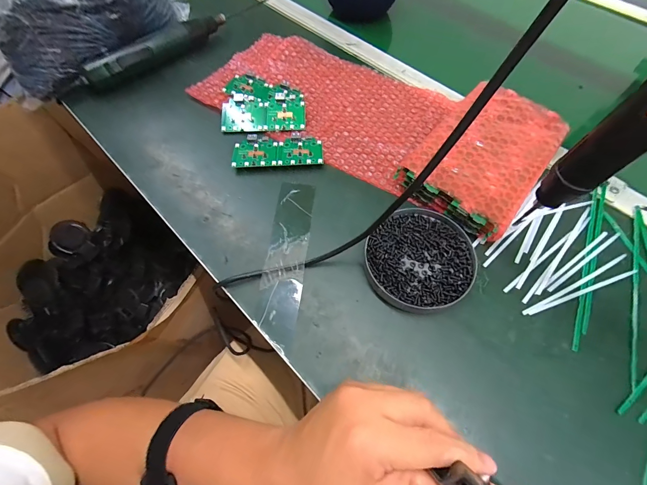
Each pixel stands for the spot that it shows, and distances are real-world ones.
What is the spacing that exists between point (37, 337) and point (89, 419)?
2.131ft

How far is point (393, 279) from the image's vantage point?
312mm

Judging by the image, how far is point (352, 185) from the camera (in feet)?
1.26

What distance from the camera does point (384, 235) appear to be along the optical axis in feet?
1.09

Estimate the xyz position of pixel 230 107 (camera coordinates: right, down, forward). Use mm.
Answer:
(-131, -190, 433)

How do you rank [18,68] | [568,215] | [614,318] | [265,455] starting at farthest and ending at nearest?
[18,68] > [568,215] > [614,318] > [265,455]

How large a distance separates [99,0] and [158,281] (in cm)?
66.8

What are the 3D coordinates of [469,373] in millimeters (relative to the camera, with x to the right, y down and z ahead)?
(136, 122, 286)

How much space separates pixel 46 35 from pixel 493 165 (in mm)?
597

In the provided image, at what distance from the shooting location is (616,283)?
324mm

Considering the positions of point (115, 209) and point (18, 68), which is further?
point (115, 209)

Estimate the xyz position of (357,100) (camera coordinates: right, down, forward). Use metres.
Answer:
(0.050, -0.210, 0.453)

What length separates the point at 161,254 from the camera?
86.3cm

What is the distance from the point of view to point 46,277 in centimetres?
73.6

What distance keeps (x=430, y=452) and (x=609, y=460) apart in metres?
0.20

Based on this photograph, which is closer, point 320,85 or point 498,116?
point 498,116

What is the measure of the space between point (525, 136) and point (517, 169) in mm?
55

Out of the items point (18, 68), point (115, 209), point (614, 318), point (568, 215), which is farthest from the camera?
point (115, 209)

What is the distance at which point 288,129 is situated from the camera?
0.43 m

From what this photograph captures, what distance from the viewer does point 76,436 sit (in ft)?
0.87

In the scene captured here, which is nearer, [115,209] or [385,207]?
[385,207]

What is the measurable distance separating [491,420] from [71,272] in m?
0.92

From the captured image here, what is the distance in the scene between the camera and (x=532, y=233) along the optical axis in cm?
35.4
